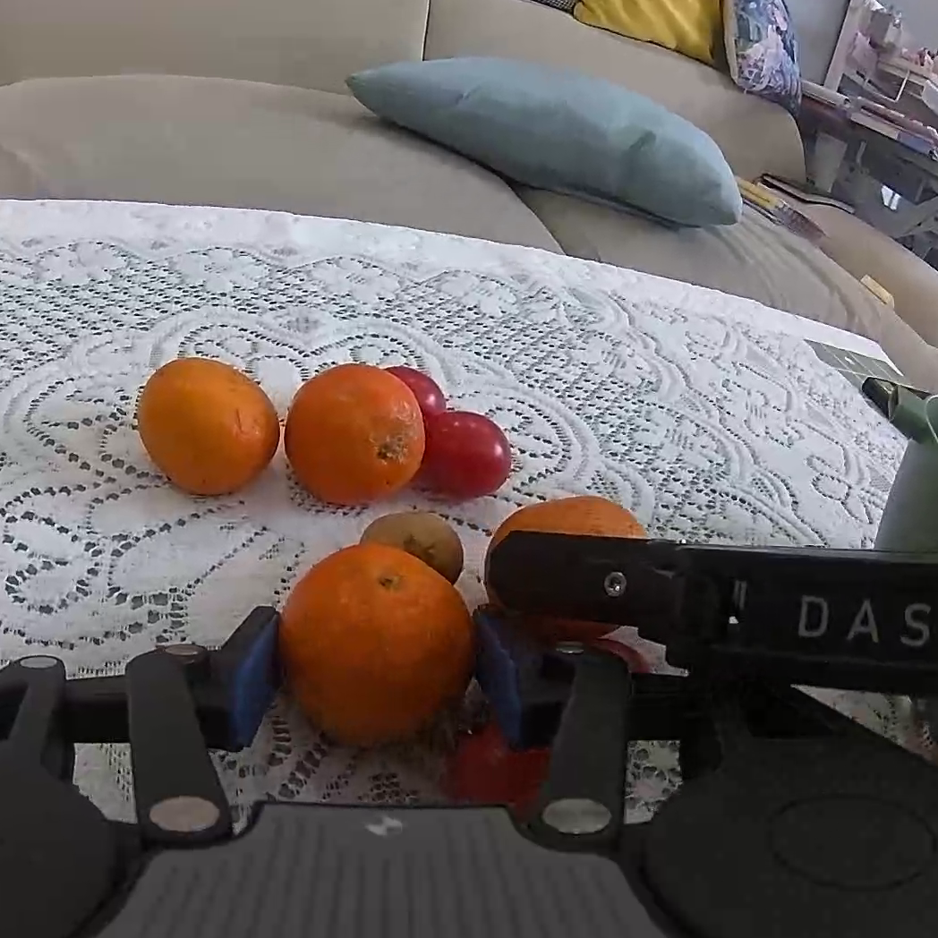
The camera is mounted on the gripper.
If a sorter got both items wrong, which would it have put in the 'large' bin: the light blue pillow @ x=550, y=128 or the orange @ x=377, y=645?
the orange
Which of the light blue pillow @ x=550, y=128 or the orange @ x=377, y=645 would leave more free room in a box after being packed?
the orange
